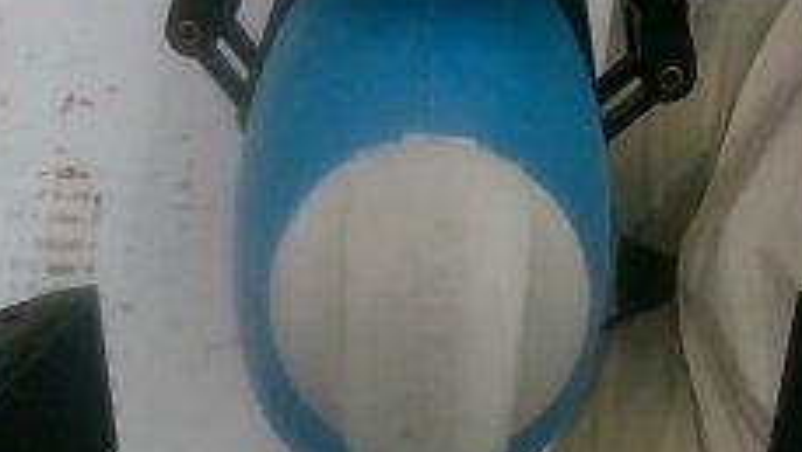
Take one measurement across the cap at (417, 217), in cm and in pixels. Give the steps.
Actual size ≈ 4.9 cm
Opposite edges: (239, 217), (607, 217)
Apparent size = 607 − 239 = 368 px
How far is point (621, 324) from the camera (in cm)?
58.5
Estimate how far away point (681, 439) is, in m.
0.500
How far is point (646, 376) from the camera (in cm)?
52.8
